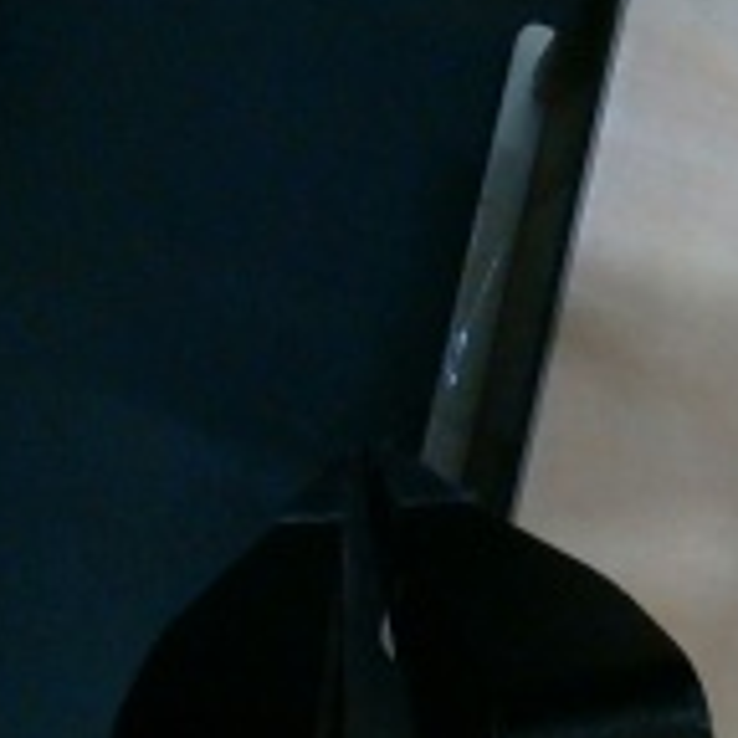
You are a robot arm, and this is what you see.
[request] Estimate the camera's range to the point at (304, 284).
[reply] It's 24.2 centimeters away.
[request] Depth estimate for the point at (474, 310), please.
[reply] I'd say 24.4 centimeters.
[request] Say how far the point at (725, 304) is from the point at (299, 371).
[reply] That's roughly 12.7 centimeters.
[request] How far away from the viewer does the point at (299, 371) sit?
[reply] It's about 24.2 centimeters away.
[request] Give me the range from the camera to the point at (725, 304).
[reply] Roughly 14.9 centimeters from the viewpoint.
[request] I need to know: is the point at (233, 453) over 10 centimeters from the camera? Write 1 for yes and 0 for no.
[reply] 1
